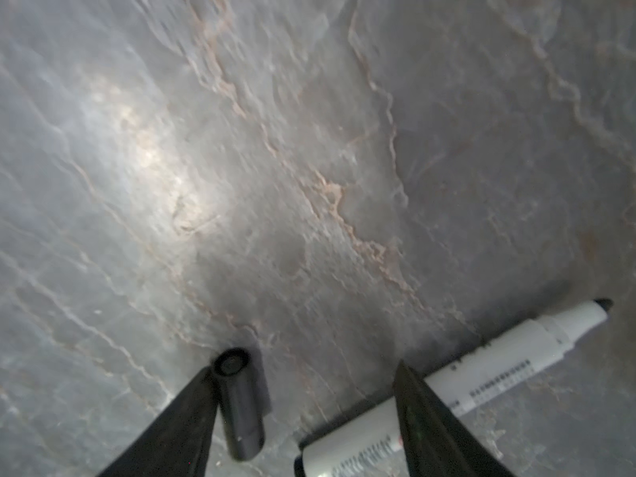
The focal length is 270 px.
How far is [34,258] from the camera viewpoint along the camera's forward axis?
0.075 m

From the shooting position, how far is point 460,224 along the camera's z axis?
88mm

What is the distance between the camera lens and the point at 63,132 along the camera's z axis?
6.6cm

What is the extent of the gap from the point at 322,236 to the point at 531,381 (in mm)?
104

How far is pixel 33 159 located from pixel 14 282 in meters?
0.037

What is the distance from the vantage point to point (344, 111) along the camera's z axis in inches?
2.88

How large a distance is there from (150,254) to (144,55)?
1.98 inches

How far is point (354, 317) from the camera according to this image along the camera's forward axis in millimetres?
94

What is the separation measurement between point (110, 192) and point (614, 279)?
0.169 m

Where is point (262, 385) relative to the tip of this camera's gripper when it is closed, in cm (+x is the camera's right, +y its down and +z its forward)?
(-1.6, 0.2, 0.3)

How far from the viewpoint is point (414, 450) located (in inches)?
3.53

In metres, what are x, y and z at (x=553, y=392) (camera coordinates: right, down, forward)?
(0.097, 0.059, 0.117)

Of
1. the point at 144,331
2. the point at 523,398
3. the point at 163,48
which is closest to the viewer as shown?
the point at 163,48

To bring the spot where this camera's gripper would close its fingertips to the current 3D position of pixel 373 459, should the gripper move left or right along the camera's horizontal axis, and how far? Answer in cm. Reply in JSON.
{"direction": "right", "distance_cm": 2.5}

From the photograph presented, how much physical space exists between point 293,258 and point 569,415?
138 millimetres

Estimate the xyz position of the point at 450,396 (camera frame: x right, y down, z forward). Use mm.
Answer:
(46, 51, 97)

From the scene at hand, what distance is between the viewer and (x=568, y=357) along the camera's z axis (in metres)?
0.112

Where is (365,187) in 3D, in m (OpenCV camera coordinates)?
(0.014, -0.014, 0.080)

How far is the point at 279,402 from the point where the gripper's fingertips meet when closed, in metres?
0.015

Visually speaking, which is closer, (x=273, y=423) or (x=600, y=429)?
(x=273, y=423)

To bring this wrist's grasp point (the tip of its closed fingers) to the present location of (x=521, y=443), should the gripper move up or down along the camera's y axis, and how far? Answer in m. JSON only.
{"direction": "down", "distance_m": 0.036}

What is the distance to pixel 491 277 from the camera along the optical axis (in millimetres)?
96

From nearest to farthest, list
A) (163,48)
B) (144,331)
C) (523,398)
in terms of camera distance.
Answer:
(163,48), (144,331), (523,398)

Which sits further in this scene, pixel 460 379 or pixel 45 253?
pixel 460 379

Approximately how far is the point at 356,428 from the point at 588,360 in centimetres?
9.6

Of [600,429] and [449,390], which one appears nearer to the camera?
[449,390]

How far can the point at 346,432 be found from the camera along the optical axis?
106mm
